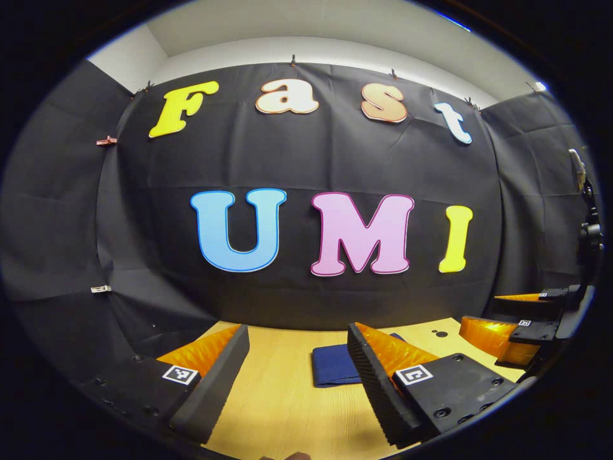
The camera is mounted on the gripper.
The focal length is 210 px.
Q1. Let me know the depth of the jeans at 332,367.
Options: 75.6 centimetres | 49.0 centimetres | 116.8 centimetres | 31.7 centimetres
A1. 49.0 centimetres

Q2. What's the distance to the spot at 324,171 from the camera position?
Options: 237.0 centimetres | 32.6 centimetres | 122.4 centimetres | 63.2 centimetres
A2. 63.2 centimetres

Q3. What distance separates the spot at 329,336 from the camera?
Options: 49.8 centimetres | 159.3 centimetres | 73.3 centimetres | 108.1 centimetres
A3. 73.3 centimetres

